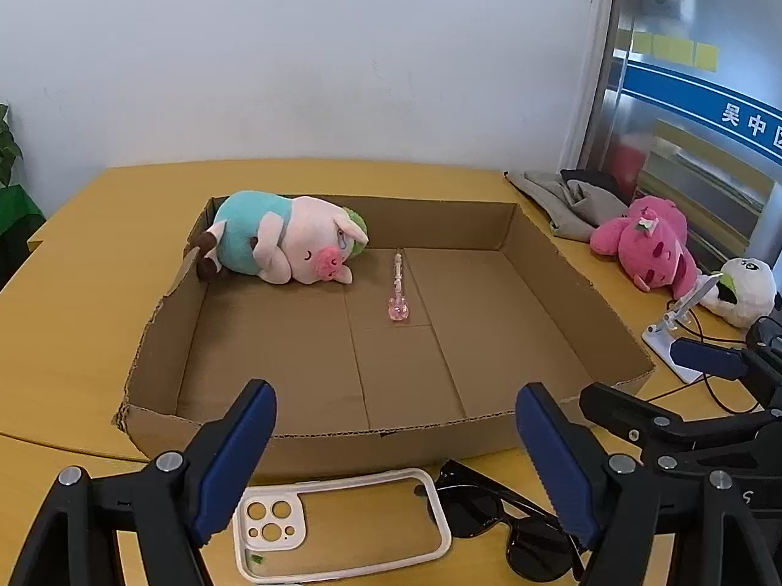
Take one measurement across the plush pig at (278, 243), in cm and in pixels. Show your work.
Real size ≈ 9.9 cm
Edge pixels: (276, 283), (281, 196)
Size in the image = sqrt((281 - 276)^2 + (283 - 196)^2) = 87 px
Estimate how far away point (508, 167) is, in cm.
101.0
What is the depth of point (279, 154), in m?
0.86
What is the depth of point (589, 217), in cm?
70.0
